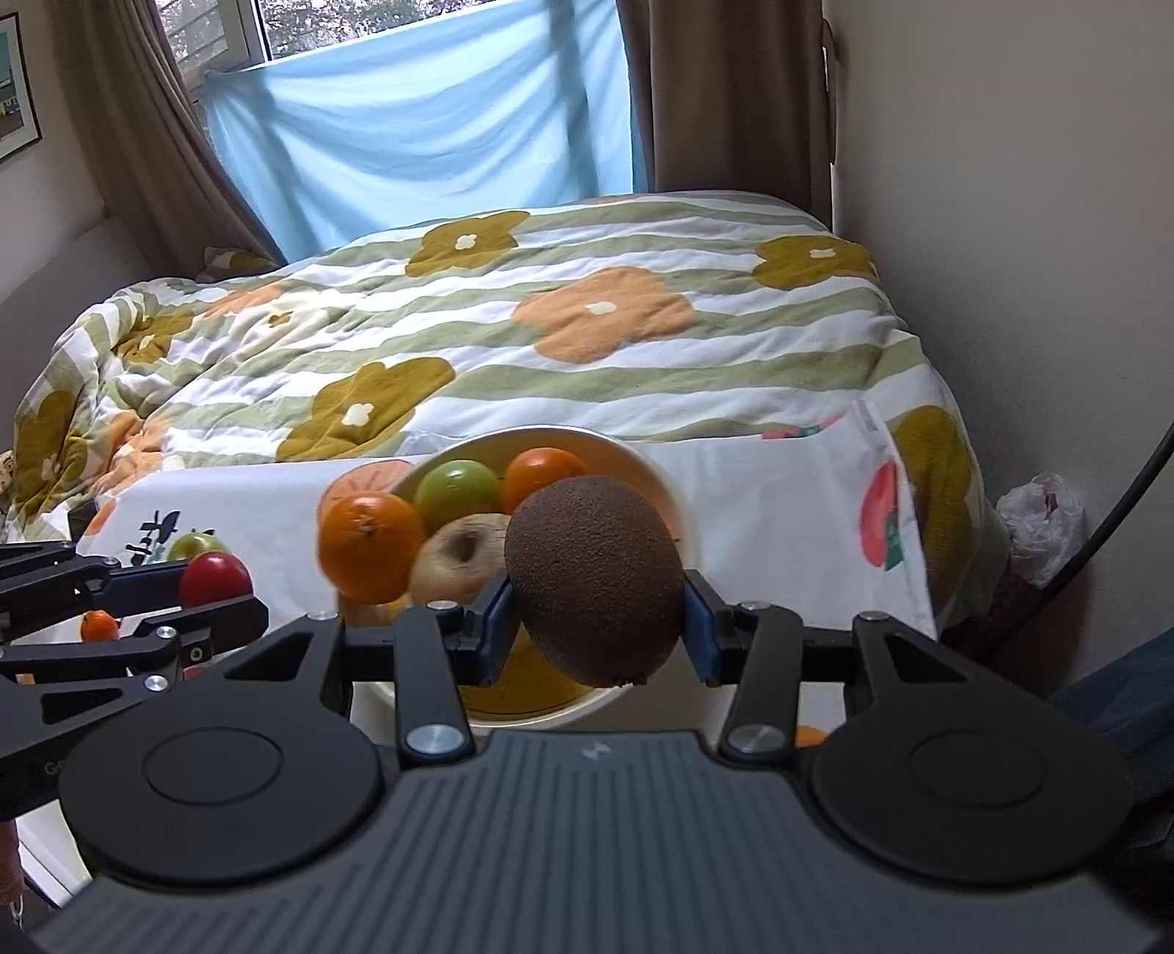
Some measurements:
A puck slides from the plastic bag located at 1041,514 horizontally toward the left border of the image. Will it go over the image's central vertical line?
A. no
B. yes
B.
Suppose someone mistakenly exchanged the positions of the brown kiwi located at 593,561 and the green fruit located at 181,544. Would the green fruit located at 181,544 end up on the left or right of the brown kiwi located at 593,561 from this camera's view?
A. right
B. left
A.
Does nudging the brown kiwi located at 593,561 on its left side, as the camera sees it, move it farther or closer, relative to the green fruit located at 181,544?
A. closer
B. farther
B.
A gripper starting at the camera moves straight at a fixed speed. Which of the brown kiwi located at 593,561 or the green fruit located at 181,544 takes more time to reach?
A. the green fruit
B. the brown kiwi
A.
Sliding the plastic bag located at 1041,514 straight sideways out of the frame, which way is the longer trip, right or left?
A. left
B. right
A.
